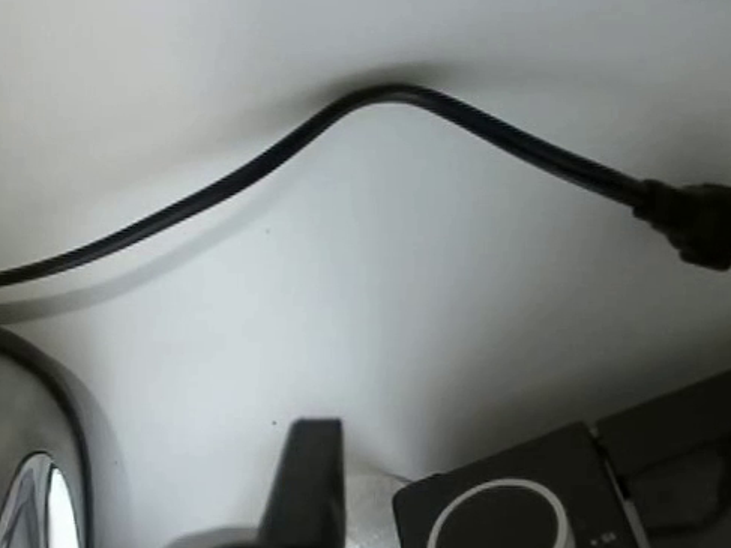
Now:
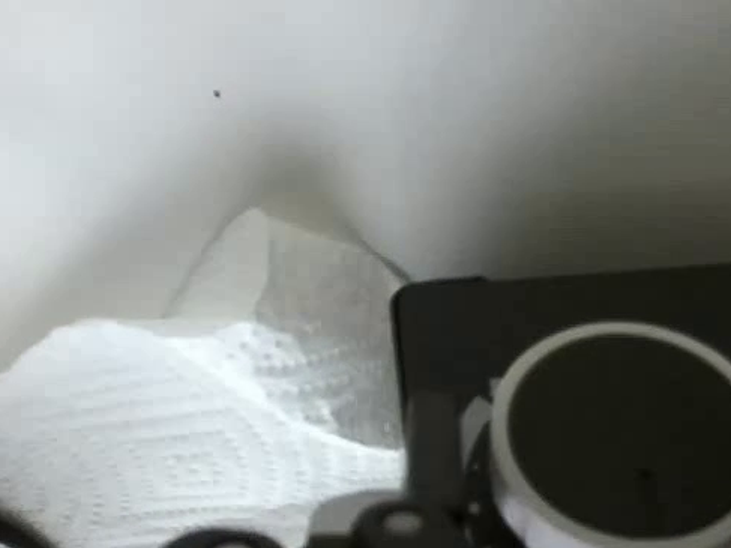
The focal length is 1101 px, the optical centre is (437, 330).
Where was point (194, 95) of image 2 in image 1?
[265, 428]
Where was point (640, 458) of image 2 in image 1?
out of view
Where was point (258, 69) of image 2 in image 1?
[292, 405]
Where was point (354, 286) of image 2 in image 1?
[382, 499]
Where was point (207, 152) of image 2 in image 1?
[282, 453]
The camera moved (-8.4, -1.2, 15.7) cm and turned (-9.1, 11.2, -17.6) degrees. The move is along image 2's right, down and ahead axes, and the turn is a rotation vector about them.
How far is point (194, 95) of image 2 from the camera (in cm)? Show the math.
Match in image 1: (265, 428)
Lens distortion: small
With the camera's turn undone = (265, 428) rotated by (9.1, -11.2, 17.6) degrees = (41, 161)
Shift in x = 41 − 194 = -153 px
Pixels from centre = 41 − 437 = -396 px
Depth = (focal length × move right − pixels from centre × move ahead) ÷ shift = (1101 × (-8.4) − (-396) × 15.7) ÷ (-153) = (-9248.4 − (-6217.2)) ÷ (-153) = -3031.2 ÷ (-153) = 19.8 cm
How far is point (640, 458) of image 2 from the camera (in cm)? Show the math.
Match in image 1: out of view, so can't triangulate
Estimated depth ≈ 15.6 cm
